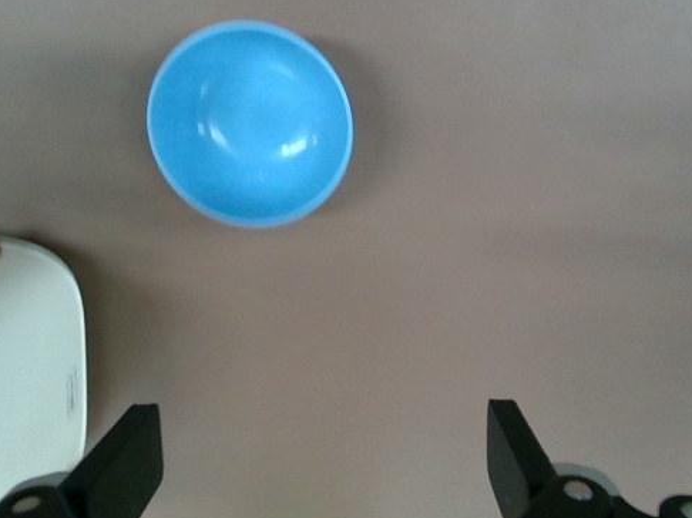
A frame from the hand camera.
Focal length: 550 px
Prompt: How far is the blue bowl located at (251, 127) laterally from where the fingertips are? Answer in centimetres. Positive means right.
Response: -7.2

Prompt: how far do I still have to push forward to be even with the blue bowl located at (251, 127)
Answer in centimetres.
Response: 25.5

